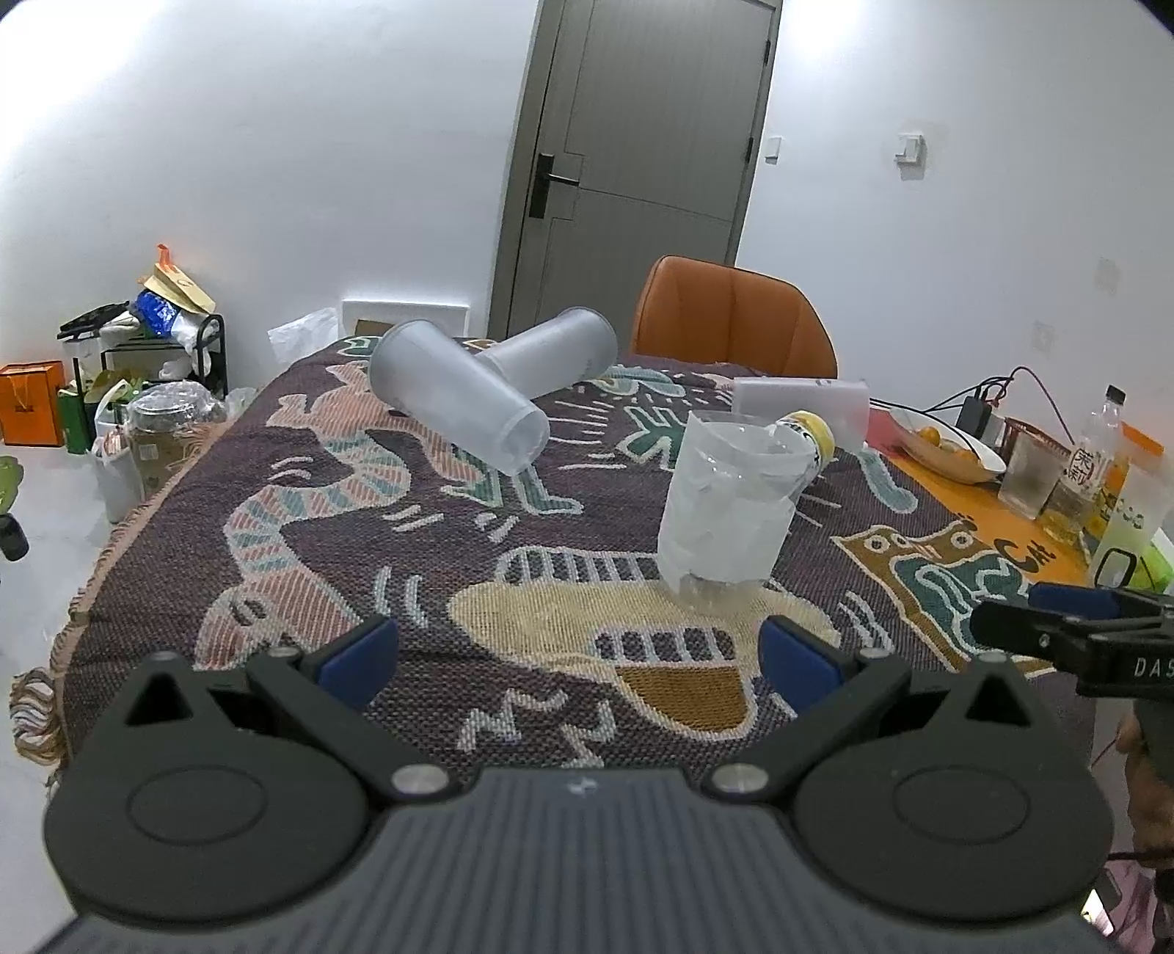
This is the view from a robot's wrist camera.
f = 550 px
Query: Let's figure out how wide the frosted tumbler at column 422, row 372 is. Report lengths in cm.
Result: roughly 6.2 cm
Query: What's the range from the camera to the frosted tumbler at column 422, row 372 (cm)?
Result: roughly 39.9 cm
